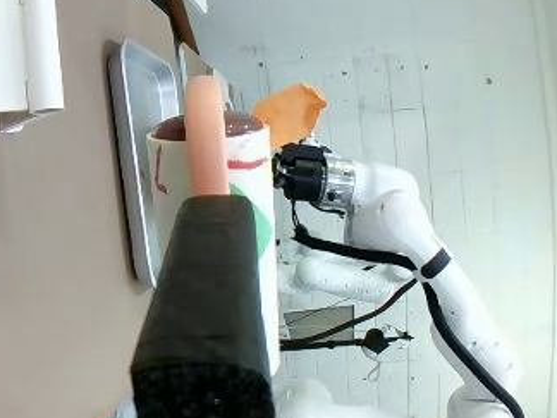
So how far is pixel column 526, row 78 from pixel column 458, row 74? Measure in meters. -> About 0.46 metres apart.
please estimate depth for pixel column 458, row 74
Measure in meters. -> 3.77 metres or so.
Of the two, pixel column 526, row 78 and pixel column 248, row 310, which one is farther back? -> Pixel column 526, row 78 is the more distant one.
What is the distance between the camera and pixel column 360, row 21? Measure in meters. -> It's 3.79 metres away.
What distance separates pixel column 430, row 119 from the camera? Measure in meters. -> Approximately 3.81 metres.
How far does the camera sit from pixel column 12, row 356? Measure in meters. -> About 0.48 metres from the camera.
